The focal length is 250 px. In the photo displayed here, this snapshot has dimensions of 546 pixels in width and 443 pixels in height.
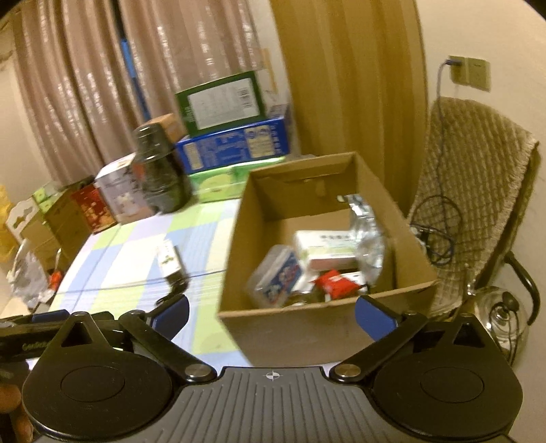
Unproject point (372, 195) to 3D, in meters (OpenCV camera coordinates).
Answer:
(0.160, -0.065, 0.381)

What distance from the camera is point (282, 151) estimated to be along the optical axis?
566 millimetres

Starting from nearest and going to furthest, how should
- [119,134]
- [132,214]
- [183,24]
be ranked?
[132,214]
[183,24]
[119,134]

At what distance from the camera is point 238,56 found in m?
1.208

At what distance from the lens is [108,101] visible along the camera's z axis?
1.220 m

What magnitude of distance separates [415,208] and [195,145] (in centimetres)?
75.8

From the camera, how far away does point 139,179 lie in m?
0.624

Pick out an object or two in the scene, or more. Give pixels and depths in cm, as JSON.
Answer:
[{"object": "small white box", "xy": [169, 257], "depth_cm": 48.4}, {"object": "silver foil bag", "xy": [367, 231], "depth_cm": 33.7}, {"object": "white medicine carton", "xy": [324, 248], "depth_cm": 36.2}, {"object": "open cardboard box", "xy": [239, 238], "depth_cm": 33.9}, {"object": "blue-lidded plastic case", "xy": [278, 276], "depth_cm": 30.9}, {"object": "red packet", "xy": [336, 281], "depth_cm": 31.6}]

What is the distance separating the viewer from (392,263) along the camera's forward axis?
0.306 m

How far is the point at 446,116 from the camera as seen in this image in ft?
1.828

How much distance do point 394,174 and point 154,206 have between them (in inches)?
32.85

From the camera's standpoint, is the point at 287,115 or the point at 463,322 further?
the point at 287,115

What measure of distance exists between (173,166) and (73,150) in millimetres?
1473

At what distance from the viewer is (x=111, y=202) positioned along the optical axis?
0.650m

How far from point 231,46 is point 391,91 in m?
1.010

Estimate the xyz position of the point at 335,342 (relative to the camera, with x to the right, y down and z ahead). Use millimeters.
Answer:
(67, 111, 244)

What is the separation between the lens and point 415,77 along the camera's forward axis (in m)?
0.636

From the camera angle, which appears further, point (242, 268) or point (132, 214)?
point (132, 214)
